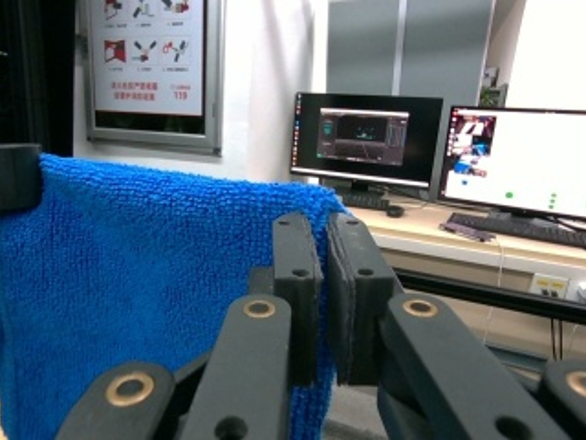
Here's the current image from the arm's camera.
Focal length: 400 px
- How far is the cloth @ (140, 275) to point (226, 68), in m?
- 1.374 m
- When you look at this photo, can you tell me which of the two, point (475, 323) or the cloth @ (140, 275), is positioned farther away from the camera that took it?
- point (475, 323)
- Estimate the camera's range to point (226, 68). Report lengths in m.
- 1.385 m
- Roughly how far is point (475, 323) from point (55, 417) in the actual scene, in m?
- 1.305 m
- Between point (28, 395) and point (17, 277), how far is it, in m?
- 0.052 m
